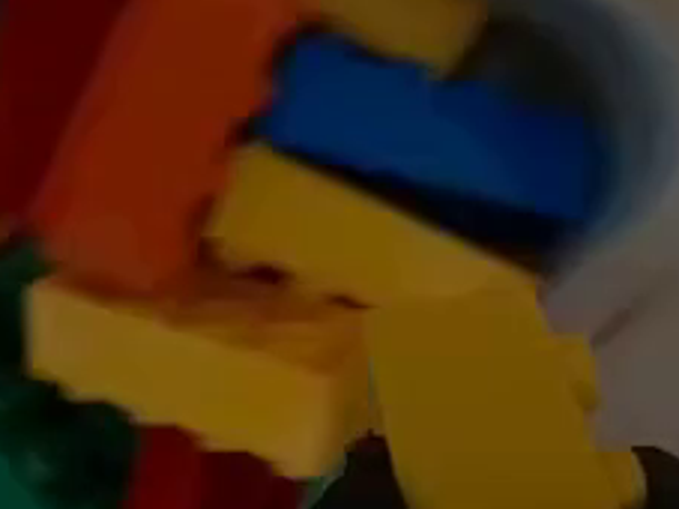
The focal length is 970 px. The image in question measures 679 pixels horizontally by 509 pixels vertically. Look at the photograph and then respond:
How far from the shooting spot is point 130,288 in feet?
0.599

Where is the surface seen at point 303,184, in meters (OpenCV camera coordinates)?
(-0.006, -0.012, 0.179)

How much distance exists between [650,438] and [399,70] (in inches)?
4.65

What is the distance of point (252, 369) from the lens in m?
0.173

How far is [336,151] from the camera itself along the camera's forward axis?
17.7cm

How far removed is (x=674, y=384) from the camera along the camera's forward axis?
0.767 feet

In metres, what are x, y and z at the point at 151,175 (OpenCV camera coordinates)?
(-0.032, -0.013, 0.175)

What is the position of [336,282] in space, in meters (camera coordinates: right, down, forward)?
(0.000, 0.006, 0.186)

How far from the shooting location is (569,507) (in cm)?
8.5

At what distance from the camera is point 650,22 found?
22.7 cm

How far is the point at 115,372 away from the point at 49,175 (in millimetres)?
37

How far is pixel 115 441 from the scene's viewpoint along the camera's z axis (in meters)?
0.206

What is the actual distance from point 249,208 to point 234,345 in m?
0.025

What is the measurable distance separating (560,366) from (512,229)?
96mm

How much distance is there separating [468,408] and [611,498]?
0.054 feet

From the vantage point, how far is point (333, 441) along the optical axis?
0.171 metres

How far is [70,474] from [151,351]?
0.037 meters

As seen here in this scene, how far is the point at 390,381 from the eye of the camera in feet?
0.321
